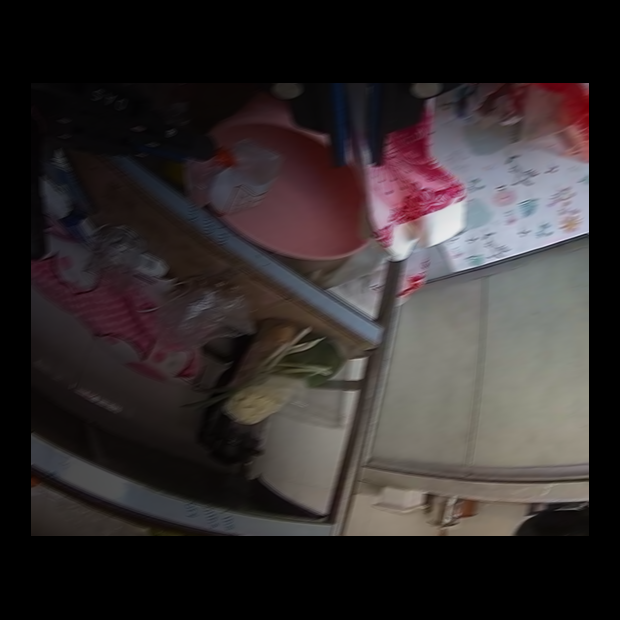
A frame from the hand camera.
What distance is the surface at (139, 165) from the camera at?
~42.9 centimetres
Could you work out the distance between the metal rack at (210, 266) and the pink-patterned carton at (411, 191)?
~43.7 centimetres
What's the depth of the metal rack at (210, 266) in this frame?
~52.3 centimetres
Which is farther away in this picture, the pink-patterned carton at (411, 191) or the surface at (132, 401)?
the surface at (132, 401)
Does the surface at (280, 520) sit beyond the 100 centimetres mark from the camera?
nope
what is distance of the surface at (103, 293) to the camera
~61.2 centimetres
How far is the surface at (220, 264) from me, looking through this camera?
~50.7 centimetres
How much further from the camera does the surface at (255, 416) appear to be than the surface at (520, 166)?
~35.7 centimetres
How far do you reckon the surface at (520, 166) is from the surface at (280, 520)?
~56.5 centimetres
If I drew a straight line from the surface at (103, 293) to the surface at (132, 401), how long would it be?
~26.8 centimetres
